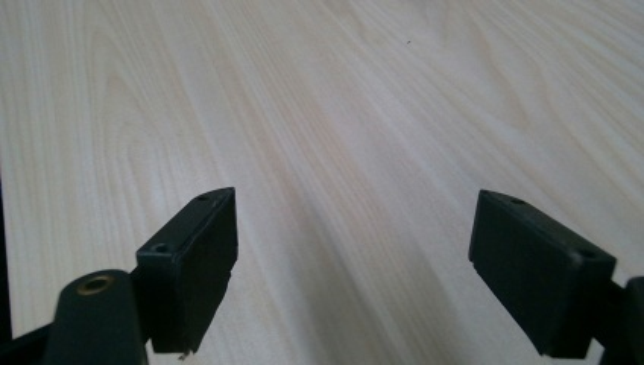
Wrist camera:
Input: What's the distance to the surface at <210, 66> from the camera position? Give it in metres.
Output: 0.185 m from the camera.
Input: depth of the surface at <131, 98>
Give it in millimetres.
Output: I'd estimate 184 mm.
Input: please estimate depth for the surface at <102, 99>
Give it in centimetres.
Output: 18.5 cm, roughly.
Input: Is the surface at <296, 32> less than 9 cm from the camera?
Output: No
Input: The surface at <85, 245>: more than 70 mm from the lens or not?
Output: Yes
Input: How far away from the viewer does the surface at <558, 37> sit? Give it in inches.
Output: 6.4 in, roughly.
